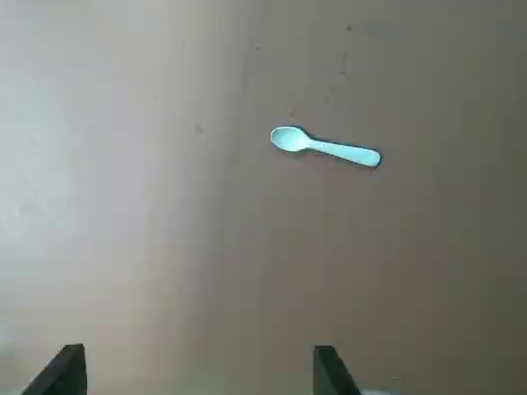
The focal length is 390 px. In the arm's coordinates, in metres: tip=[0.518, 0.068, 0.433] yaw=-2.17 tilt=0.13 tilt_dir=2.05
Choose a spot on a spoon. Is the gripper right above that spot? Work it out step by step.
Spoon: at (290, 138)
Where the gripper would land: (238, 184)
Offset right in the picture ≈ 0.074 m
Offset up in the picture ≈ 0.067 m
Picture right, in the arm's axes = (cos(yaw), sin(yaw)) = (cos(-2.17), sin(-2.17)) = (-0.564, -0.826)
Picture up, in the arm's axes = (-sin(yaw), cos(yaw)) = (0.826, -0.564)
Move = offset right × picture right + offset up × picture up = 0.074 × (-0.564, -0.826) + 0.067 × (0.826, -0.564) = (0.014, -0.099) m
Target = tip + move = (0.518, 0.068) + (0.014, -0.099) = (0.532, -0.031) m
Length of the move = √(0.014² + (-0.099)²) = 0.100 m
Lined up (within 0.02 m)? 0.100 ≥ 0.02, so no
